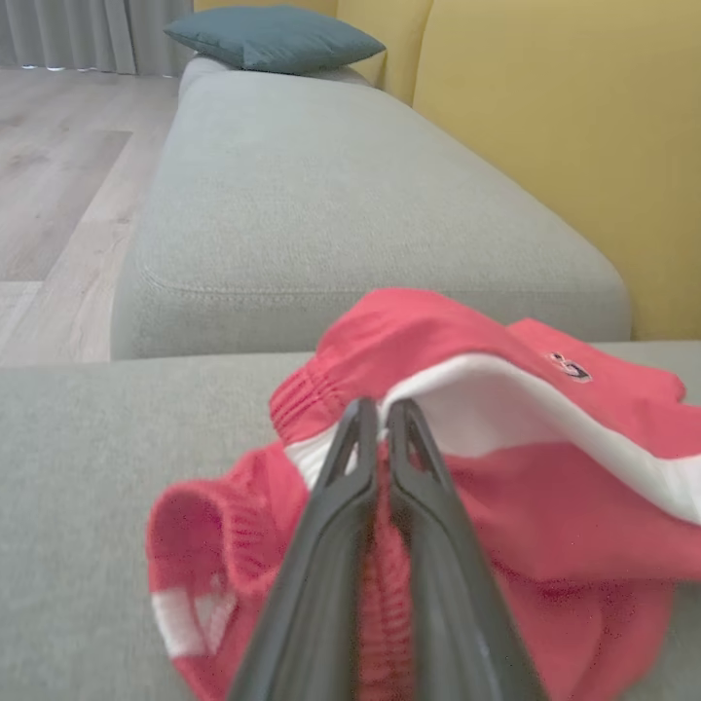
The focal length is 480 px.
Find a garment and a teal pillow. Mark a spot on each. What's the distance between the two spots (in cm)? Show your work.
Garment: at (584, 488), depth ~ 14.1 cm
Teal pillow: at (275, 36), depth ~ 125.1 cm
Gap in the image plane ~ 99.5 cm
Depth gap = 125.1 - 14.1 = 111.0 cm
Distance = sqrt(gap in the image plane**2 + depth gap**2) = sqrt(99.5**2 + 111.0**2) = 149.1 cm
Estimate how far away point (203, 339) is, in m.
0.41
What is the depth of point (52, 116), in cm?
192.2
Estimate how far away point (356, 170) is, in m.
0.60
